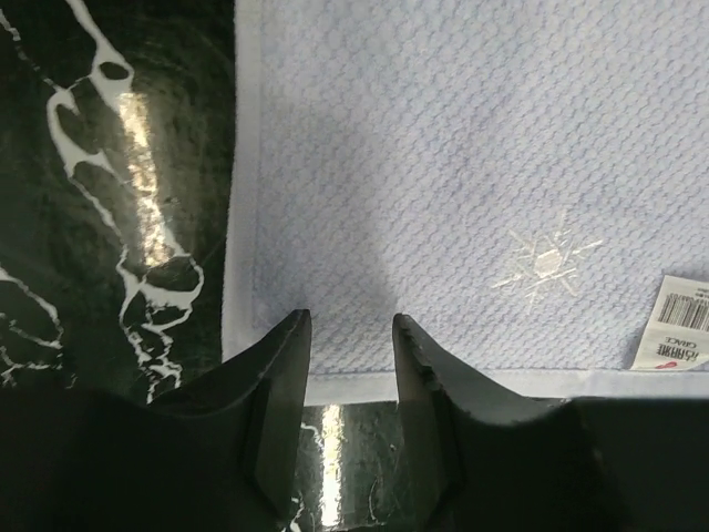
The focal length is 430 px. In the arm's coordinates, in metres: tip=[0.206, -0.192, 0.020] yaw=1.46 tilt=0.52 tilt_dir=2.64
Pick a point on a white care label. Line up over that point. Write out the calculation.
White care label: at (676, 337)
Going straight down, the gripper lands at: (345, 312)
Error right in the picture ≈ 0.142 m
Error up in the picture ≈ -0.020 m
Picture right, in the arm's axes = (cos(yaw), sin(yaw)) = (cos(1.46), sin(1.46)) = (0.111, 0.994)
Picture up, in the arm's axes = (-sin(yaw), cos(yaw)) = (-0.994, 0.111)
Move = error right × picture right + error up × picture up = 0.142 × (0.111, 0.994) + (-0.020) × (-0.994, 0.111) = (0.036, 0.139) m
Target = tip + move = (0.206, -0.192) + (0.036, 0.139) = (0.242, -0.053) m
Distance to move = √(0.036² + 0.139²) = 0.144 m
Lined up before the move (within 0.02 m)? 0.144 ≥ 0.02, so no
